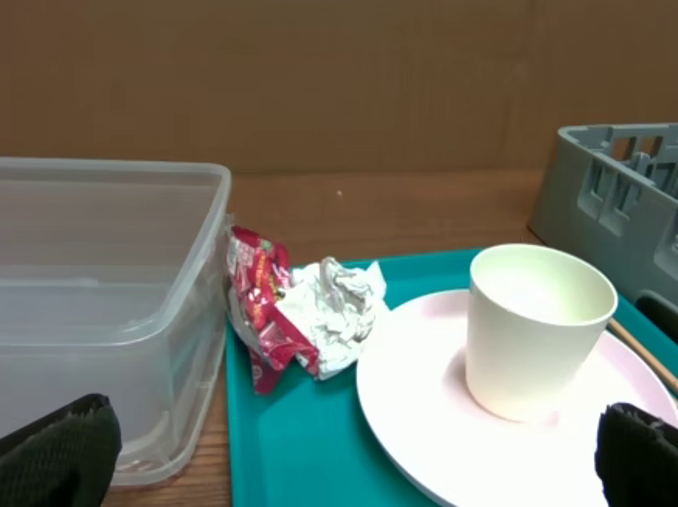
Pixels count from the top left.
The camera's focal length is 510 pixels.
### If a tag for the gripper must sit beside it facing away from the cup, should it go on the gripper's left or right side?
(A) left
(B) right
A

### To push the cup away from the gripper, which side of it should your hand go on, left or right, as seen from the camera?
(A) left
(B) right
A

